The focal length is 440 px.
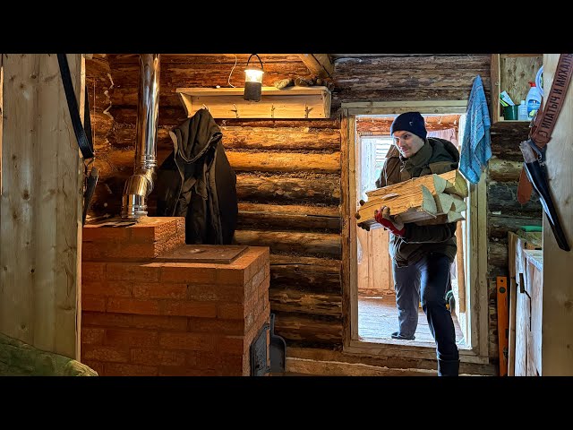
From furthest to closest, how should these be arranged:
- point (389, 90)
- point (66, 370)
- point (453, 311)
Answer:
point (453, 311) → point (389, 90) → point (66, 370)

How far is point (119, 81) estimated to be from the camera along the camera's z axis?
14.7ft

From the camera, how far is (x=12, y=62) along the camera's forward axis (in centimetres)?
177

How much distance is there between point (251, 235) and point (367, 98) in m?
1.76

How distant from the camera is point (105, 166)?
172 inches

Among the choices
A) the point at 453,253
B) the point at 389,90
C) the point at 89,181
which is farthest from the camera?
the point at 389,90

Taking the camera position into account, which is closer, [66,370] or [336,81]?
[66,370]

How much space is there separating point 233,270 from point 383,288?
16.8 feet

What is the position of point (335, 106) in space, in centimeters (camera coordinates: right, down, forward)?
(48, -106, 428)

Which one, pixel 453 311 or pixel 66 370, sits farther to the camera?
pixel 453 311

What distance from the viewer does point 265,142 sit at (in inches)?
172

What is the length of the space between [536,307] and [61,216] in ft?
9.09

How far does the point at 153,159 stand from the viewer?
3633 millimetres

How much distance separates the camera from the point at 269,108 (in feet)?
14.0

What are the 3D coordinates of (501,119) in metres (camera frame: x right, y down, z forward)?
(1.91, -0.85, 3.88)

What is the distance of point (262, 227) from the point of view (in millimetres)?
4402

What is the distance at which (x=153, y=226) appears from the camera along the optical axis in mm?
2982

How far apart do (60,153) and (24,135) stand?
0.56ft

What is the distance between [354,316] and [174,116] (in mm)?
2719

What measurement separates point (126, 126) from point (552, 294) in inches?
164

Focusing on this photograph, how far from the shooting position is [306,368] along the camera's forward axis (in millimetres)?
4410

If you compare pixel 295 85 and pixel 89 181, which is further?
pixel 295 85

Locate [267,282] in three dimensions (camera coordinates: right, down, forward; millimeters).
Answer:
(-164, 576, 3725)
